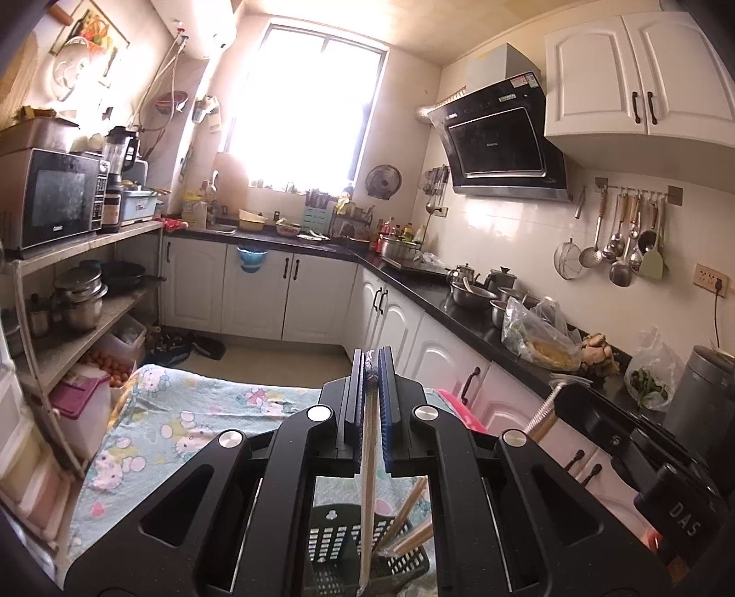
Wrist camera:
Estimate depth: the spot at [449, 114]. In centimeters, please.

Around 134.6 centimeters.

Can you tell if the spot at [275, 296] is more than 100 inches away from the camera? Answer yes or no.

no

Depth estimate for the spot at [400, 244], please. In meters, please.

About 1.693 meters.

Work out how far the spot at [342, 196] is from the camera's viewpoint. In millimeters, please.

Roughly 2143 millimeters.

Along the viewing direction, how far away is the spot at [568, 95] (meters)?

Somewhere near 0.640 meters.

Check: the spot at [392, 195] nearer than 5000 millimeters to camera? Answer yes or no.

yes

